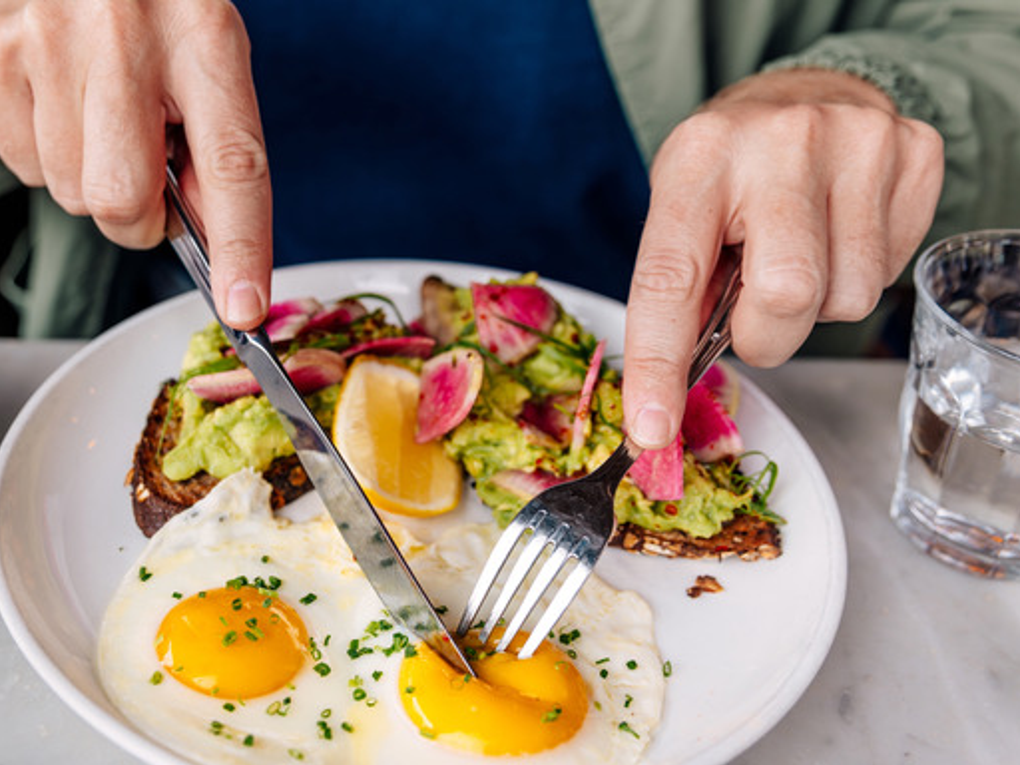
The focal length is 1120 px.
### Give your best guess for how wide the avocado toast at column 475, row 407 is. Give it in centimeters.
Just about 8.2 cm.

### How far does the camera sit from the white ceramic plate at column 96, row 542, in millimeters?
The depth is 363 mm.

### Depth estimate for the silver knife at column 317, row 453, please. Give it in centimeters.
Maybe 33.2 cm.

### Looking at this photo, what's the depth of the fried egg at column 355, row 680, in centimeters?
31.2 cm.

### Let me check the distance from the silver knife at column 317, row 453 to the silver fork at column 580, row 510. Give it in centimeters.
About 8.0 cm.

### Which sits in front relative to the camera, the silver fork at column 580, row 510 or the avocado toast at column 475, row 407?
The closer one is the silver fork.

